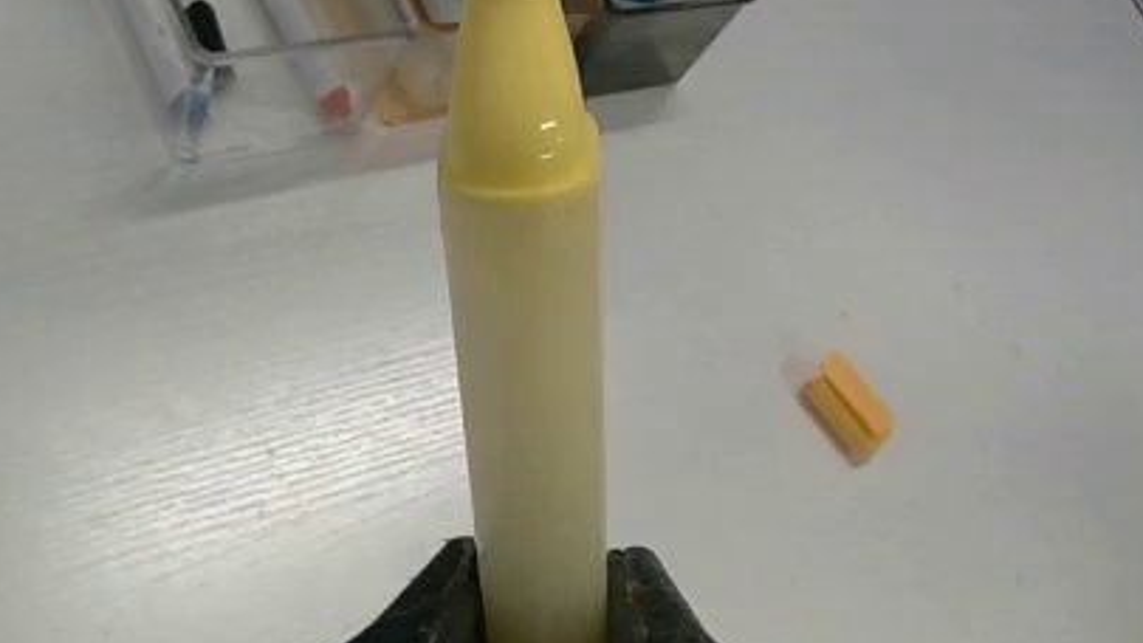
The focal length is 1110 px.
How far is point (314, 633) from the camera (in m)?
0.353
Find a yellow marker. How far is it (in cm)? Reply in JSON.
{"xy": [520, 139], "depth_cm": 8.6}
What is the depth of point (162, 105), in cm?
39.6
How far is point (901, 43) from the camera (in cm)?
60.6
